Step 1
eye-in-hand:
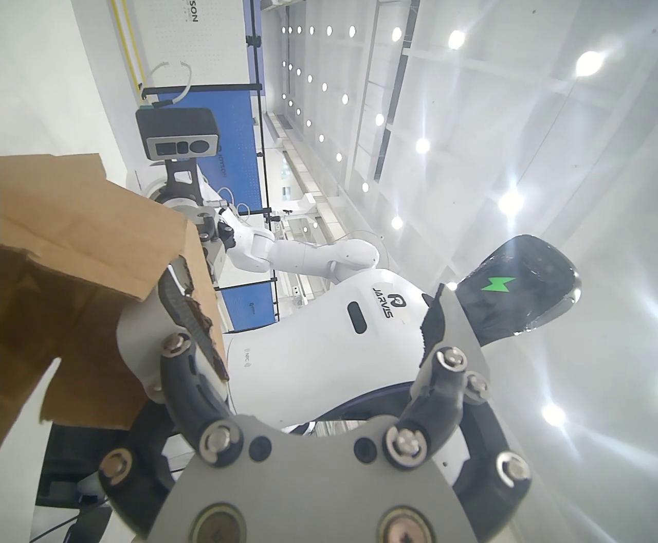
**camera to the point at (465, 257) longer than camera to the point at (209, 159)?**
yes

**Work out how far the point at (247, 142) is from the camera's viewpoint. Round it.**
The point at (247, 142) sits about 9 ft away.

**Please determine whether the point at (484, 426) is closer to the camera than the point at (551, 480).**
yes

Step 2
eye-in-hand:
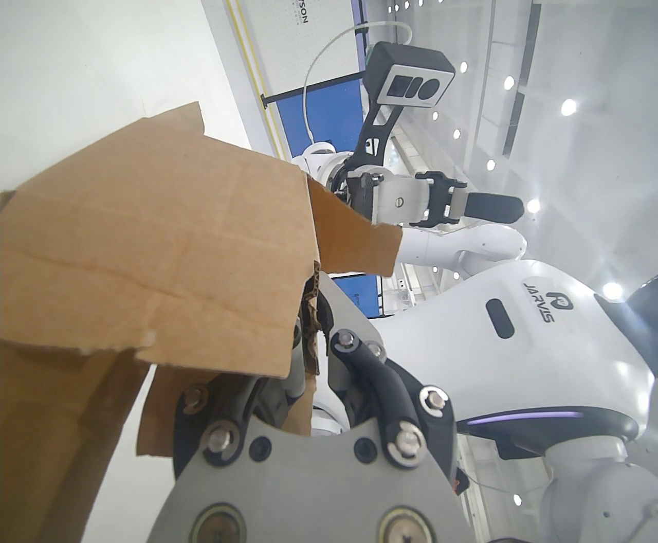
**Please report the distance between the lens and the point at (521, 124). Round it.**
I'd estimate 13 ft.

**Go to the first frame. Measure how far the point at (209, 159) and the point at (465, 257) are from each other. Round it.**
It's about 14 ft.

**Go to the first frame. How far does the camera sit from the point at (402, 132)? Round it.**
16 ft or so.

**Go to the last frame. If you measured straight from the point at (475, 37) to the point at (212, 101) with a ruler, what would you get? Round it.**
It comes to 22 ft.

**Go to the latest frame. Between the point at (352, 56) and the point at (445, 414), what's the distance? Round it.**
They're about 10 ft apart.

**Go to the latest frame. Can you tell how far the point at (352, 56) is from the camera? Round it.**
7 ft, roughly.

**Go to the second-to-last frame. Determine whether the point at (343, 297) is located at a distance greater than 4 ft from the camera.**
no

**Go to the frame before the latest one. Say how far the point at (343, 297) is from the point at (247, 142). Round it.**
Just about 10 ft.

